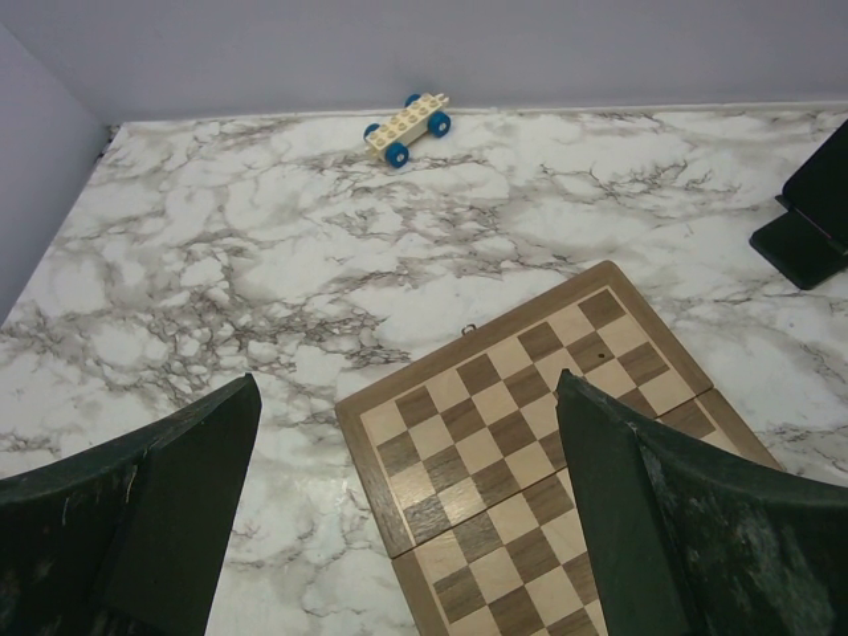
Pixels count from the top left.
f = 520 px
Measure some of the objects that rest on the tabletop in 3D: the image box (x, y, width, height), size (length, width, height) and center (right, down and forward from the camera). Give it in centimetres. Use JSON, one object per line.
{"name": "toy car base", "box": [364, 94, 86, 74], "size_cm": [10.8, 5.7, 3.0], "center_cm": [-1.4, -22.2, 62.3]}

